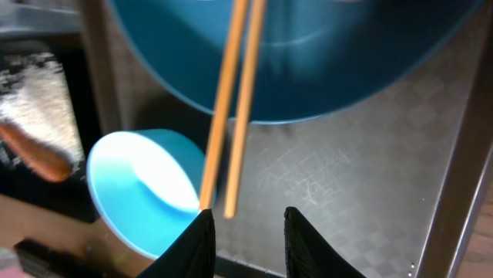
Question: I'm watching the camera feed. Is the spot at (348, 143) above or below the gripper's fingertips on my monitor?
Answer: above

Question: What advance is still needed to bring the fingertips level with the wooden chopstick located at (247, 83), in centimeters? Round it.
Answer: 7

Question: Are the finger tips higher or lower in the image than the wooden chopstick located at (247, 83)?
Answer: lower

